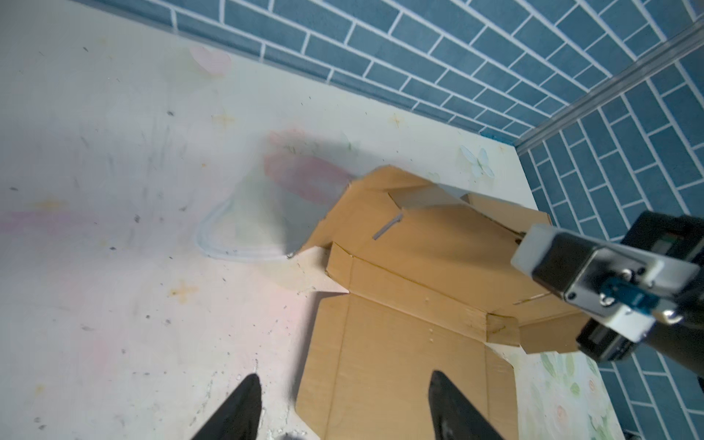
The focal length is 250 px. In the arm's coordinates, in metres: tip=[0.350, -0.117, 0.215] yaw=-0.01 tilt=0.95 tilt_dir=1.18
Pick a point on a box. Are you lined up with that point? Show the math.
Box: at (412, 342)
Where the gripper would land if lowered straight down: (251, 363)
Error right in the image ≈ 0.217 m
Error up in the image ≈ 0.019 m
Image right, in the arm's axes = (cos(yaw), sin(yaw)) = (cos(-0.01), sin(-0.01)) = (1.000, -0.010)
Image up, in the arm's axes = (-sin(yaw), cos(yaw)) = (0.010, 1.000)
Move = error right × image right + error up × image up = 0.217 × (1.000, -0.010) + 0.019 × (0.010, 1.000) = (0.217, 0.017) m
Target = tip + move = (0.350, -0.117) + (0.217, 0.017) = (0.567, -0.100) m
Length of the move = √(0.217² + 0.017²) = 0.218 m
Lined up (within 0.02 m)? 0.218 ≥ 0.02, so no
